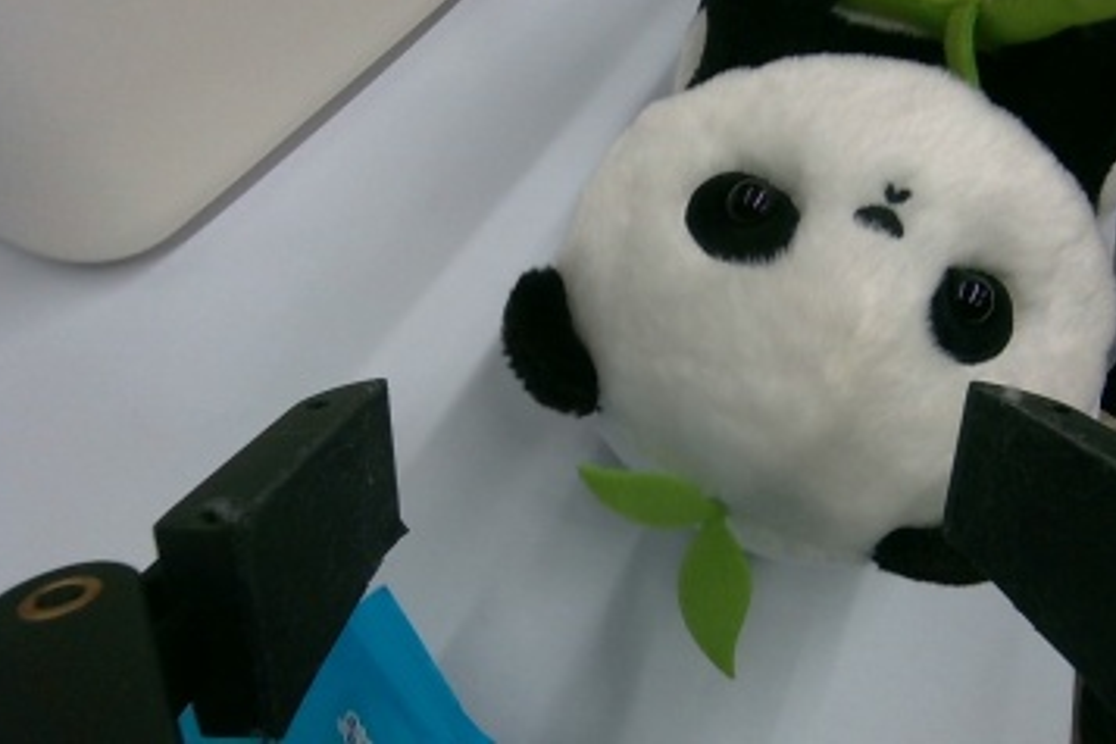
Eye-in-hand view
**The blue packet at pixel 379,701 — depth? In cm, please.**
It's 14.4 cm away.

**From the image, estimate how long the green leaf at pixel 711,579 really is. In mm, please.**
It measures roughly 32 mm.

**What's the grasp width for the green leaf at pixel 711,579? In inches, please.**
I'd say 0.6 in.

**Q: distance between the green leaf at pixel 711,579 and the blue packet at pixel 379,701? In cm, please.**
The distance is about 7.7 cm.

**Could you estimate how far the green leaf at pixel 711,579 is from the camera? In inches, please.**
About 6.1 in from the camera.

